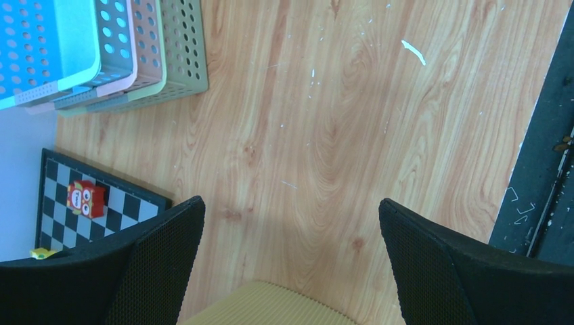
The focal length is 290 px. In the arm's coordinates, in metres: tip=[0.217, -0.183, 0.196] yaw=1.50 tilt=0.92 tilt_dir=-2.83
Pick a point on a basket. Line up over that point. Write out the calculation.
Basket: at (47, 64)
Going straight down, the gripper lands at: (367, 178)
Error right in the image: about -0.402 m
Error up in the image: about 0.136 m
Image right, in the arm's axes = (cos(yaw), sin(yaw)) = (cos(1.50), sin(1.50)) = (0.071, 0.997)
Image up, in the arm's axes = (-sin(yaw), cos(yaw)) = (-0.997, 0.071)
Move = error right * image right + error up * image up = -0.402 * (0.071, 0.997) + 0.136 * (-0.997, 0.071) = (-0.164, -0.391) m
New position = tip + move = (0.217, -0.183) + (-0.164, -0.391) = (0.053, -0.574) m
Distance to move = sqrt((-0.164)^2 + (-0.391)^2) = 0.424 m
Lined up already (within 0.02 m)? 0.424 >= 0.02, so no
